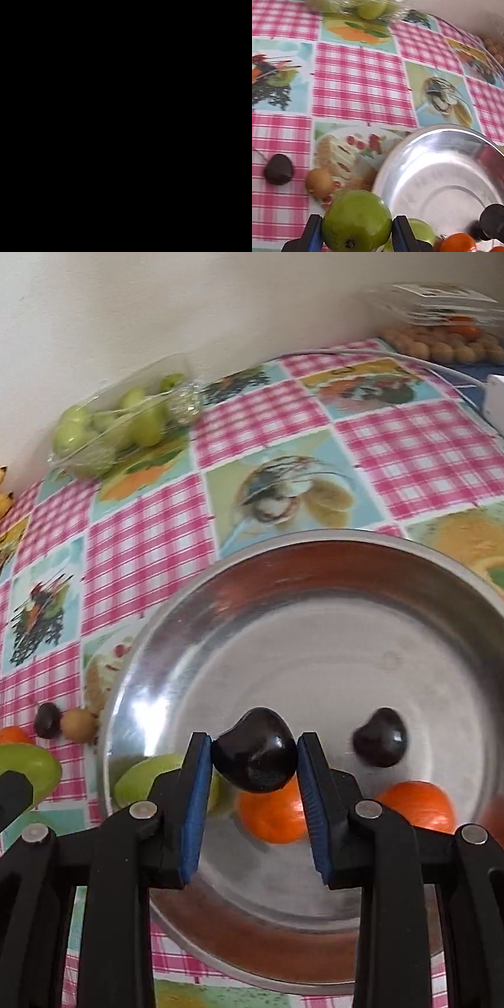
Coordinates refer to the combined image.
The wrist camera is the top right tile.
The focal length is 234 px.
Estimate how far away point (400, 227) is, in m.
0.10
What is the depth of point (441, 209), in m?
0.23
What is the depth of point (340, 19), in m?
0.32
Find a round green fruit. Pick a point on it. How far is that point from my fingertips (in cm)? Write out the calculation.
Where the fingertips would meet: pixel (355, 220), depth ≈ 13.1 cm
Round green fruit: pixel (357, 236), depth ≈ 10.2 cm
Ahead = object depth - fingertip depth = 10.2 - 13.1 = -2.9 cm
Right of the fingertips ≈ 0.1 cm
Down from the fingertips ≈ 0.0 cm
Total distance = sqrt(ahead^2 + right^2 + down^2) = sqrt((-2.9)^2 + 0.1^2 + 0.0^2) = 2.9 cm
